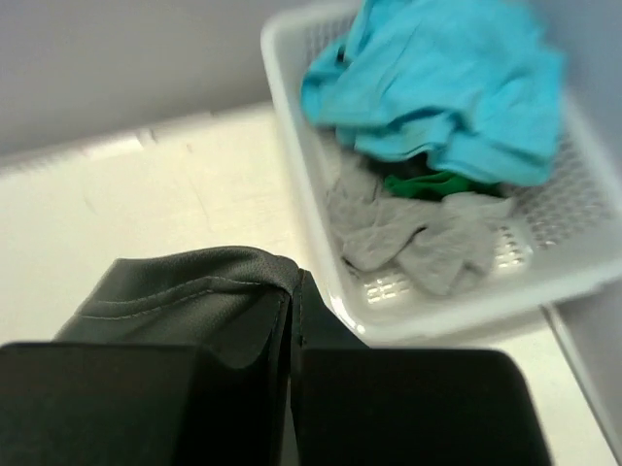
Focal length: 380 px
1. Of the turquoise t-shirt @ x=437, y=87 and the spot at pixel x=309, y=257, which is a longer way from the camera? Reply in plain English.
I think the spot at pixel x=309, y=257.
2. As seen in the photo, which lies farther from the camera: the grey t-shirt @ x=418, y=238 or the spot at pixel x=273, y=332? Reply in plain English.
The grey t-shirt @ x=418, y=238, by depth.
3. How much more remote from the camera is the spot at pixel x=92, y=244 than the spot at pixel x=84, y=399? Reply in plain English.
The spot at pixel x=92, y=244 sits 39.6 cm further back.
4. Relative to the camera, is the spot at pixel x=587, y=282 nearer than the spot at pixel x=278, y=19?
Yes
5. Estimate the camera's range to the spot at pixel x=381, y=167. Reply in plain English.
About 40.0 cm.
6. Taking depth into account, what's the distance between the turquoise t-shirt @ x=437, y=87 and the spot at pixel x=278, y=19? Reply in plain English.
Looks like 18.9 cm.
